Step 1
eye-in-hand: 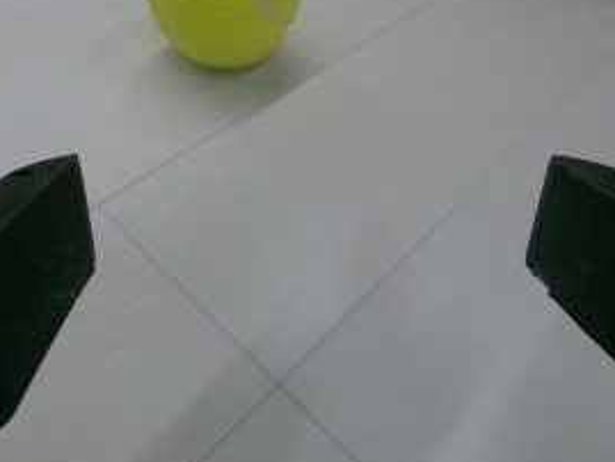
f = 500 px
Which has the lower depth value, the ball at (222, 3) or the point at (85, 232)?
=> The point at (85, 232).
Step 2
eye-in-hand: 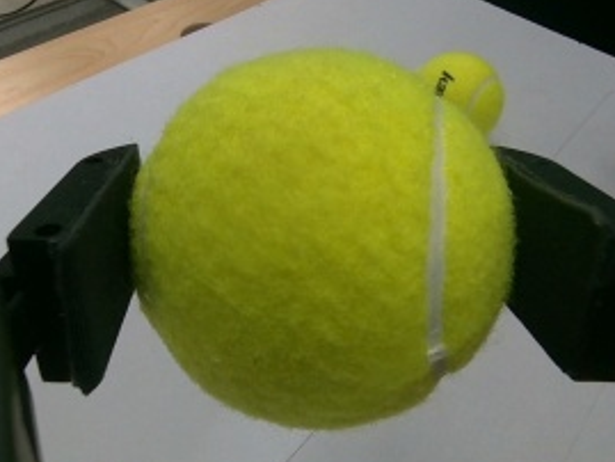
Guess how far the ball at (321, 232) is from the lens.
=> 2.8 inches.
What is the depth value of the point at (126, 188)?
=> 3.8 inches.
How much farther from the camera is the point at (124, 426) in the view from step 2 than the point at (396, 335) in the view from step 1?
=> 2.7 inches.
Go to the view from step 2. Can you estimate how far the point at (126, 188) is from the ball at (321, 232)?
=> 1.8 inches.
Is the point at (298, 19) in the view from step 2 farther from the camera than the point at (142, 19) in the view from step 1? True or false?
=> True.
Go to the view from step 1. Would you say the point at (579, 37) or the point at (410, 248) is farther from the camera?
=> The point at (579, 37).
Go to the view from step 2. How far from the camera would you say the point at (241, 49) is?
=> 16.8 inches.
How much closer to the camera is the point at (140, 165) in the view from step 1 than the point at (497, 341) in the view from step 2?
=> 3.3 inches.
